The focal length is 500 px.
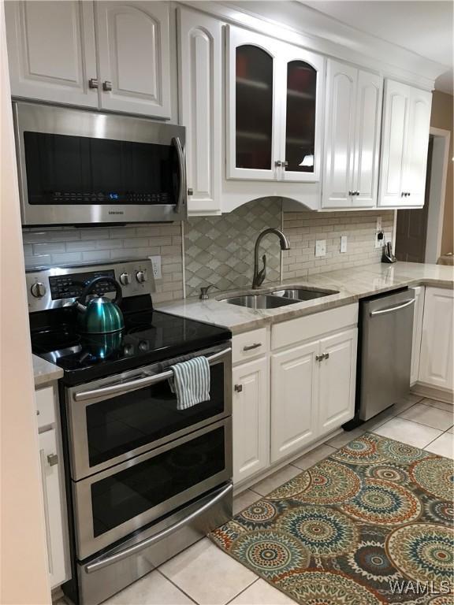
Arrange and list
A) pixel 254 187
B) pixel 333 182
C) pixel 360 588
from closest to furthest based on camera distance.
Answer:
pixel 360 588 < pixel 254 187 < pixel 333 182

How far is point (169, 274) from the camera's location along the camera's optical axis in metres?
2.66

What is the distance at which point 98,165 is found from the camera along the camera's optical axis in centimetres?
195

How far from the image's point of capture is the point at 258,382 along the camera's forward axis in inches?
93.7

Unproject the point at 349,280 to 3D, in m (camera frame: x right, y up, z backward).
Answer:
(0.84, 0.15, -3.40)

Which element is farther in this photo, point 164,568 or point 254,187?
point 254,187

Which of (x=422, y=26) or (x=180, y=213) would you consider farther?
(x=422, y=26)

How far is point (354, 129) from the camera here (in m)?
3.25

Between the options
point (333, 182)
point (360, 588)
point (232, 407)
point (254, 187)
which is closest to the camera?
point (360, 588)

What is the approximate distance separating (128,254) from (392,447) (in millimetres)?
1932

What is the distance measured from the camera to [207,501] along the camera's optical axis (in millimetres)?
2162

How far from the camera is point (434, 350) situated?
141 inches

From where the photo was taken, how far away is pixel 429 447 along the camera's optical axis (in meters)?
3.00

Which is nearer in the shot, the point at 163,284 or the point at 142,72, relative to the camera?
the point at 142,72

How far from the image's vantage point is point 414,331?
140 inches

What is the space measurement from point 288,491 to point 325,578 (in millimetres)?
598

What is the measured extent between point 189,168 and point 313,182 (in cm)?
99

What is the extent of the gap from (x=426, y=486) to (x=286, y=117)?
2.11 m

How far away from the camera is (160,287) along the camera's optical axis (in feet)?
8.64

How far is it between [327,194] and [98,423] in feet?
6.89

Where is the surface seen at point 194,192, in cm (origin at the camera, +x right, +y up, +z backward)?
(-16, 53, -238)

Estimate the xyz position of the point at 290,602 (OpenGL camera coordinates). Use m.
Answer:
(0.24, -1.12, -1.85)

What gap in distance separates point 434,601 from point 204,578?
2.85 feet
